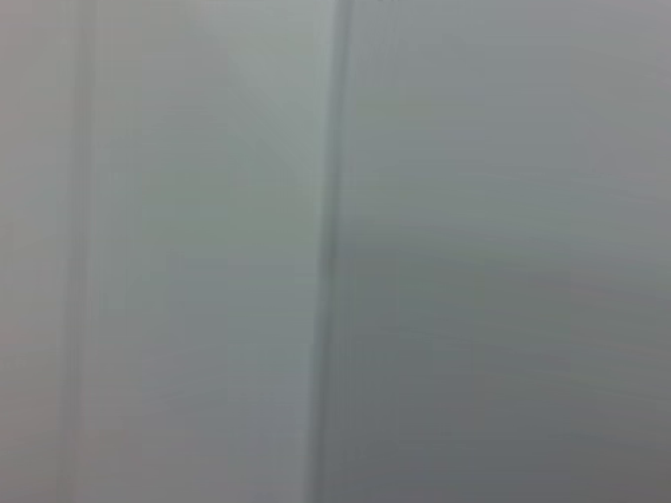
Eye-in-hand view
- Could you estimate how far pixel (460, 103) is from the camera?
1. 1166 mm
2. 1738 mm
3. 525 mm
4. 782 mm
- 4
- Estimate, in the real 3D scene, the distance from pixel (158, 34) to pixel (670, 158).
1. 477 mm
2. 309 mm
- 1
- How far from pixel (659, 28) is pixel (125, 42)?
1. 275 mm
2. 495 mm
- 2
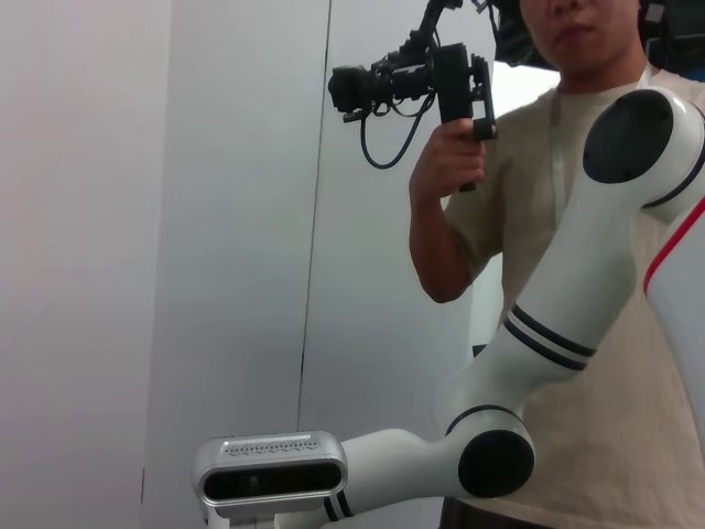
- Could you estimate how far pixel (381, 266) is from the camera?
1. 1051 mm
2. 1503 mm
- 2
- Estimate, in the real 3D scene, the distance from pixel (121, 428) to pixel (75, 155).
1. 974 mm
2. 554 mm
3. 179 mm
4. 315 mm
- 4
- How far from pixel (94, 236) is pixel (381, 266)?
1. 828 mm
2. 505 mm
- 1
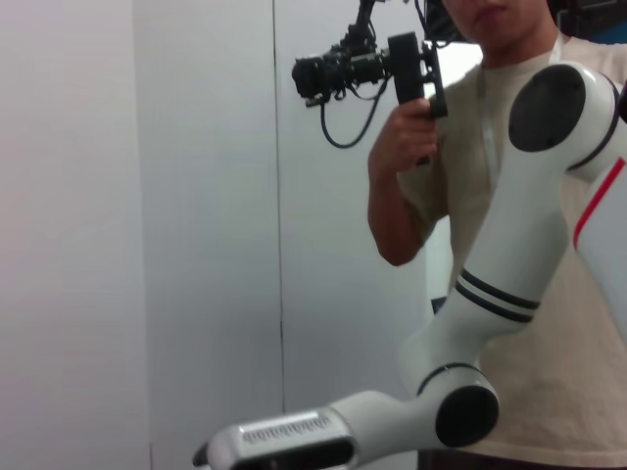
- Could you estimate how far pixel (395, 226) is from the camera?
1. 977 mm
2. 618 mm
- 1
- Estimate, in the real 3D scene, the distance from pixel (510, 58) to pixel (566, 388).
1. 474 mm
2. 267 mm
- 1
- How far from pixel (182, 344) is pixel (395, 226)?
1. 672 mm
2. 319 mm
3. 151 mm
- 1
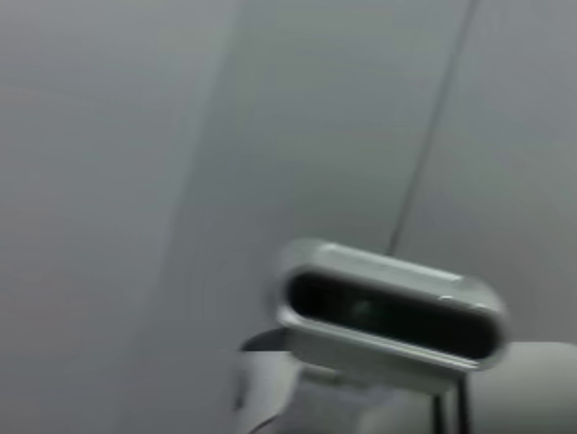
- Could you estimate how far pixel (294, 107) is from the camera?
1. 6390 mm
2. 3048 mm
3. 1454 mm
- 3
- Estimate, in the real 3D scene, the distance from pixel (133, 411) to pixel (546, 175).
1. 5458 mm
2. 1295 mm
3. 631 mm
4. 2659 mm
- 3
- How far from pixel (348, 89) is pixel (524, 239)?
1. 502 mm
2. 313 mm
- 2
